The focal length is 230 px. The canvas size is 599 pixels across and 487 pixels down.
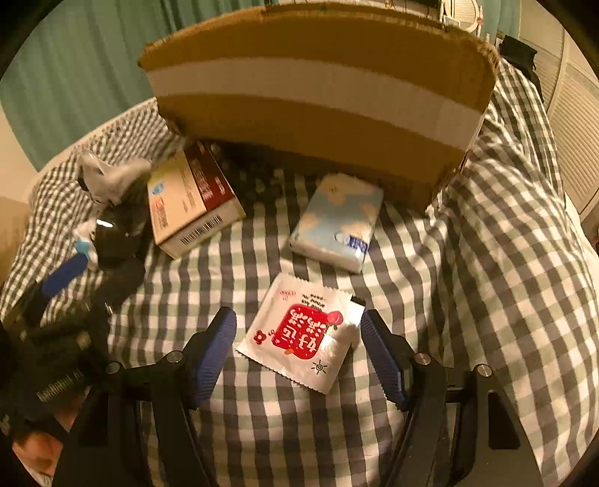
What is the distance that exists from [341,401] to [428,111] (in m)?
0.179

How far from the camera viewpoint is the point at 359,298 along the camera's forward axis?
14.6 centimetres

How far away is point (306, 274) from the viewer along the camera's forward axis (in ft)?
0.534

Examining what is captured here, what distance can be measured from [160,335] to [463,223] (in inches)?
9.93

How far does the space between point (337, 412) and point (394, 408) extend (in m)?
0.037

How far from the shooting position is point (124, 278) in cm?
10.1

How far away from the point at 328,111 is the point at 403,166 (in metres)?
0.064

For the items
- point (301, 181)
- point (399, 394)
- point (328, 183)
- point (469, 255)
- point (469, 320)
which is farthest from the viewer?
point (301, 181)

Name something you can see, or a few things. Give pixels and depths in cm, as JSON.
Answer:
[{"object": "cardboard box", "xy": [318, 94], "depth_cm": 11.7}, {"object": "white-and-red sachet", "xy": [303, 333], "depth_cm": 13.6}, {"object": "checked cloth", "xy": [487, 262], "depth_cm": 10.9}]

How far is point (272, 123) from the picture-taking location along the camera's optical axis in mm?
150

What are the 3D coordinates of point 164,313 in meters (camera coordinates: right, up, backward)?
(-0.107, -0.049, -0.156)

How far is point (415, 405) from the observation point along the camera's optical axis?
54 millimetres

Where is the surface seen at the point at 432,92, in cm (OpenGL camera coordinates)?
(7.1, 8.5, -8.6)

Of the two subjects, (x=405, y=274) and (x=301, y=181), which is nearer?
(x=405, y=274)

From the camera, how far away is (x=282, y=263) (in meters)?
0.168

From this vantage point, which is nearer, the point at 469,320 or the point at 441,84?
the point at 441,84

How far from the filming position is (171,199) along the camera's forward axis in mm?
171

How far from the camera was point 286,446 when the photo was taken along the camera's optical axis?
10.5 centimetres
